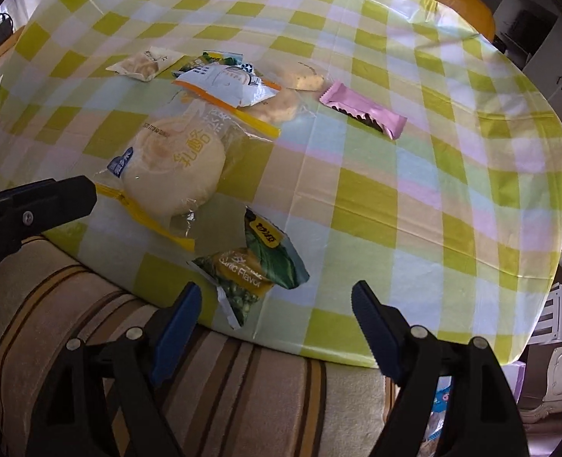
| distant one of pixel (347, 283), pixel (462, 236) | pixel (462, 236) |
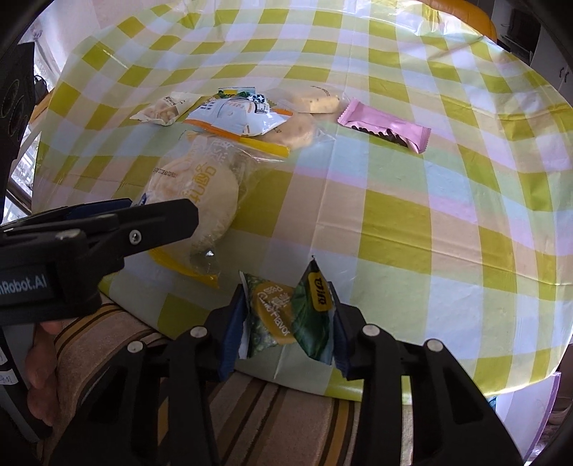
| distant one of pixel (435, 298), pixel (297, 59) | pixel (297, 59) |
